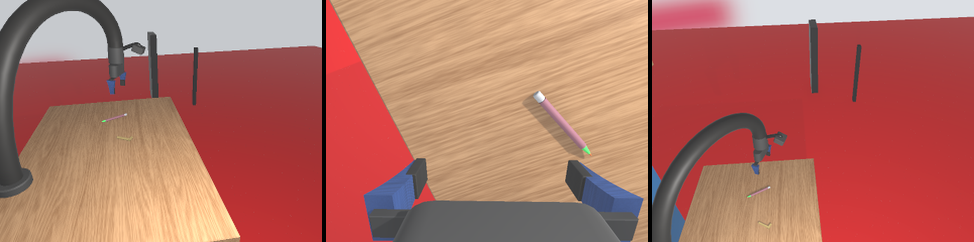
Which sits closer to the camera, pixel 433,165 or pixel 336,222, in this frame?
Pixel 433,165.
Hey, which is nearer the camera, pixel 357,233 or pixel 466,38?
Pixel 466,38.
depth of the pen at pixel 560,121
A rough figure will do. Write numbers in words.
Twenty-three centimetres.
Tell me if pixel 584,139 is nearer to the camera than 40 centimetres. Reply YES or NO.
YES.
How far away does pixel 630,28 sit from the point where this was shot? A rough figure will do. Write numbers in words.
Twenty-two centimetres.
